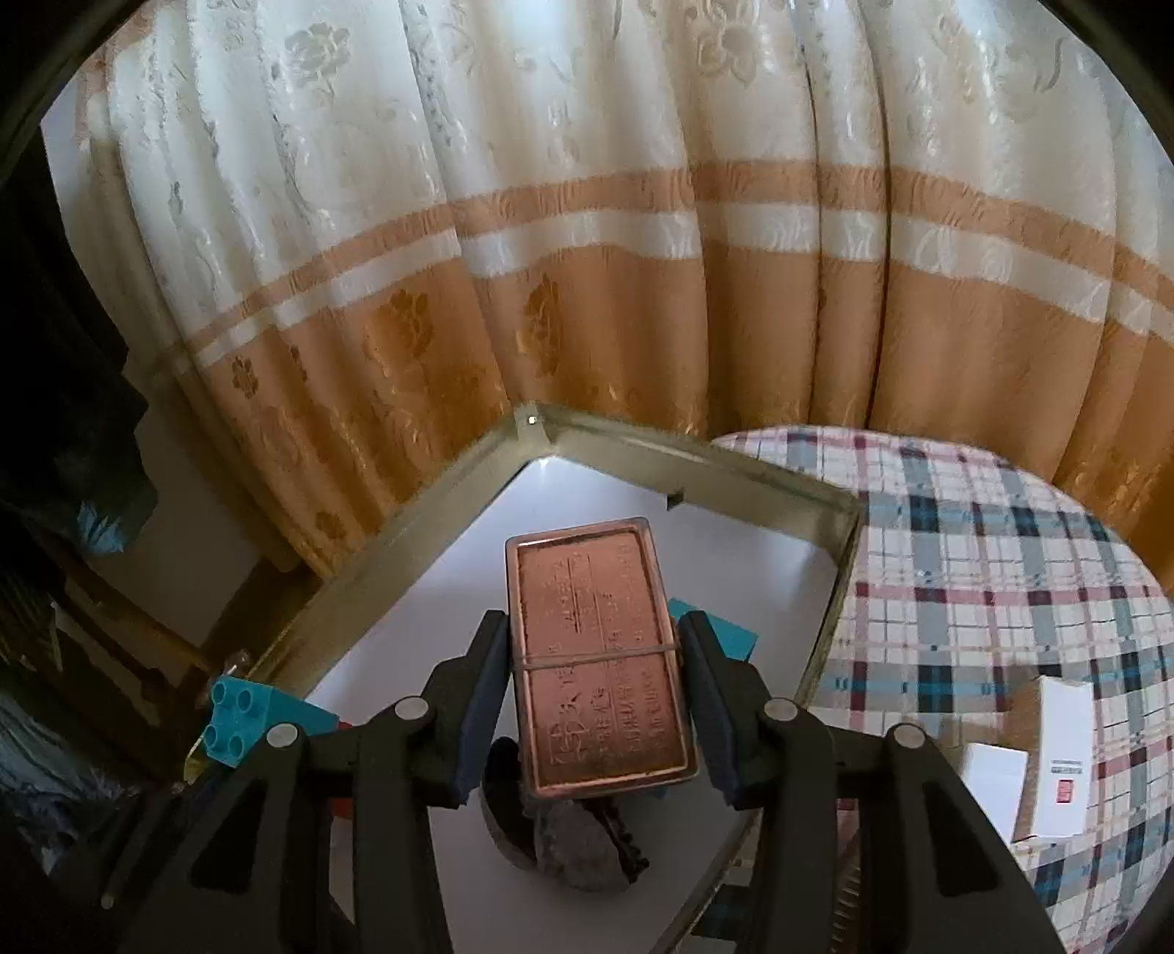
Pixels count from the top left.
Moving the copper-coloured tin near <596, 671> toward the plaid cloth near <972, 558>: is that a move to the left or to the right in this view?
=> right
quick depth q: does the copper-coloured tin near <596, 671> need to go farther from the cam or closer to the cam to get to the plaid cloth near <972, 558>?
=> farther
Is the copper-coloured tin near <596, 671> too wide to fit in a gripper that opens to 3 centimeters? Yes or no?
=> Yes.
